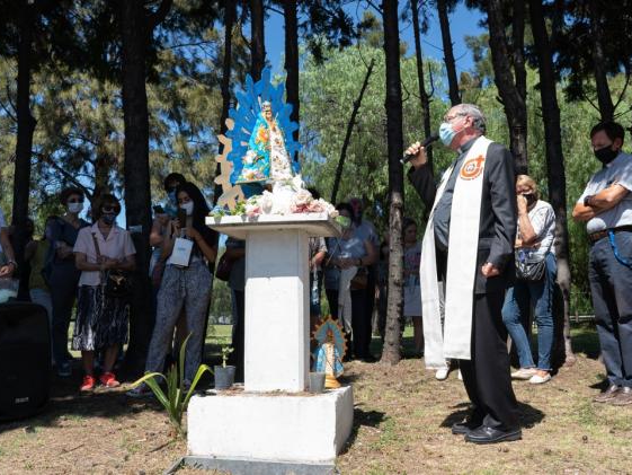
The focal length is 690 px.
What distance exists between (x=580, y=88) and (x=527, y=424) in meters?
9.08

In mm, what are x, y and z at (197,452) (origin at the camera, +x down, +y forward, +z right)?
(1294, 4145, -711)

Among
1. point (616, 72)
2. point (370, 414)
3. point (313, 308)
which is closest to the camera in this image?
point (370, 414)

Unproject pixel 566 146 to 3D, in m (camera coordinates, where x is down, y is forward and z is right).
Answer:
(-2.66, 19.82, 7.29)

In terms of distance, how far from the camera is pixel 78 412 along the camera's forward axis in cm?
548

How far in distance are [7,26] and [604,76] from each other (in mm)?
8727

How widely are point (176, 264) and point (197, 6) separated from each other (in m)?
7.41

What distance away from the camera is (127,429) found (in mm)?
4923

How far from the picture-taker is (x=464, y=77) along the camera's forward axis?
2342cm

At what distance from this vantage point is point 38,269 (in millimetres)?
7975

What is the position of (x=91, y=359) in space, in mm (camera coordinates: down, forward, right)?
(1130, 6426, -2081)

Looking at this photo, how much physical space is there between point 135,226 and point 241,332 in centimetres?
185

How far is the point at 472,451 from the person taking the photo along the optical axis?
410 centimetres

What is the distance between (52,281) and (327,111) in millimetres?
16131

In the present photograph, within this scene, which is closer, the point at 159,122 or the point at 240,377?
the point at 240,377

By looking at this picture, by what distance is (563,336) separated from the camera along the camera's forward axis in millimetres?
6694

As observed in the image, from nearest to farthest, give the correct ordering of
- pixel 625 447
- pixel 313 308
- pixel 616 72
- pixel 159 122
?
pixel 625 447, pixel 313 308, pixel 616 72, pixel 159 122

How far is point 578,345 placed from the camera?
28.1 feet

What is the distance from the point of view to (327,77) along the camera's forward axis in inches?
902

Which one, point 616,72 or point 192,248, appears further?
point 616,72

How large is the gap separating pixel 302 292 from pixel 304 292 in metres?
0.05

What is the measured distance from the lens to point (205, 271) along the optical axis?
19.5 ft

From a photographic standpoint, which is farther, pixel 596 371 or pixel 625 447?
pixel 596 371
